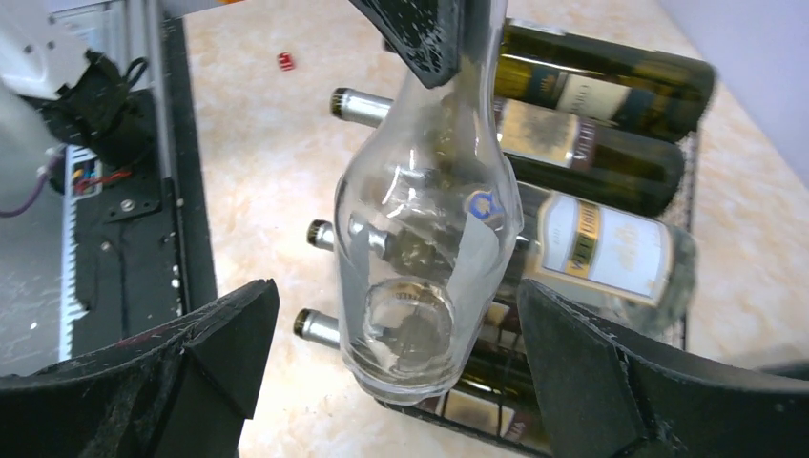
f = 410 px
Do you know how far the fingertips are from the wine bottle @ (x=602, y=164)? ~23.8 cm.
